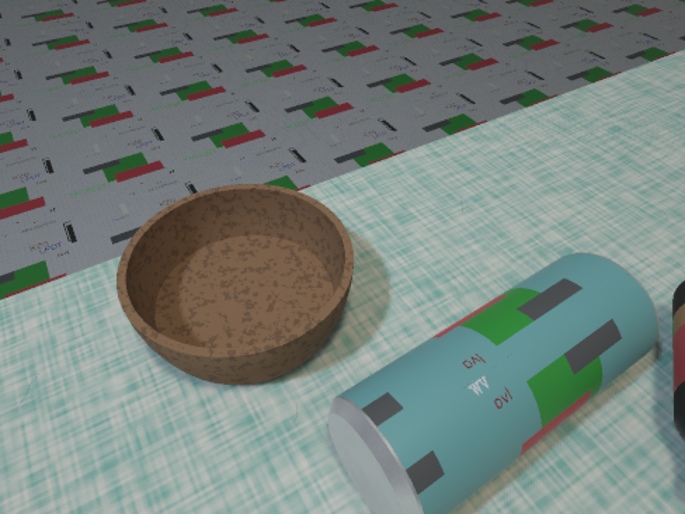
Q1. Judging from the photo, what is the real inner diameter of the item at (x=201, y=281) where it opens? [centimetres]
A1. roughly 10cm

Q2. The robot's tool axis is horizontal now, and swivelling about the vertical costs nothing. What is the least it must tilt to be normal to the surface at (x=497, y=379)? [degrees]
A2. roughly 73°

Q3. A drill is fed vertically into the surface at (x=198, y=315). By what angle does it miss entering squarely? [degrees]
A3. roughly 0°

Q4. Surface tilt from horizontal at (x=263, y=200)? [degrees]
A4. roughly 85°

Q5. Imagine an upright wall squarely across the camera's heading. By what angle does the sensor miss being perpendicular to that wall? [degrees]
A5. roughly 43°

